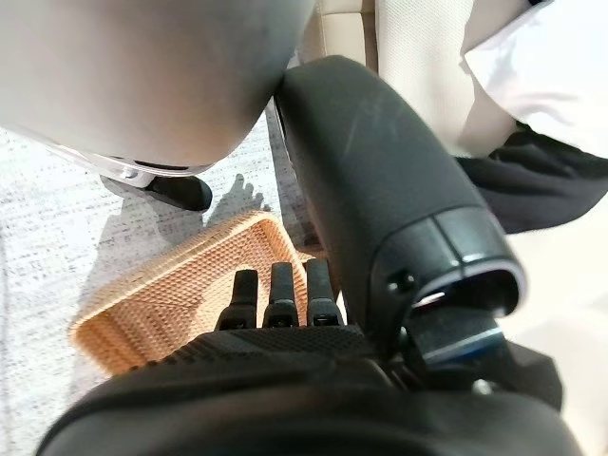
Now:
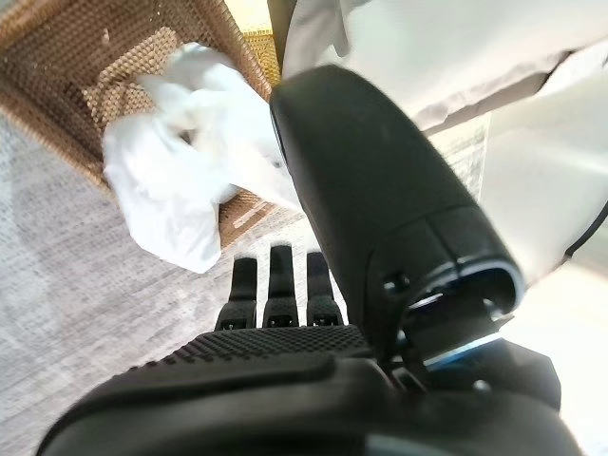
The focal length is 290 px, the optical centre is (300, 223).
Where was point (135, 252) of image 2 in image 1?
hidden
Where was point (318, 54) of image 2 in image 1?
hidden
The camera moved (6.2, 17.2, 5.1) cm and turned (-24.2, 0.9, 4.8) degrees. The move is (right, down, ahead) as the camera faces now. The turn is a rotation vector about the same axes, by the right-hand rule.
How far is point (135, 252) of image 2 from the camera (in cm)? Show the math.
In image 1: hidden, so can't triangulate
Estimated depth ≈ 95.5 cm
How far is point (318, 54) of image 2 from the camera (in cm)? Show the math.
In image 1: hidden, so can't triangulate
Estimated depth ≈ 46.7 cm
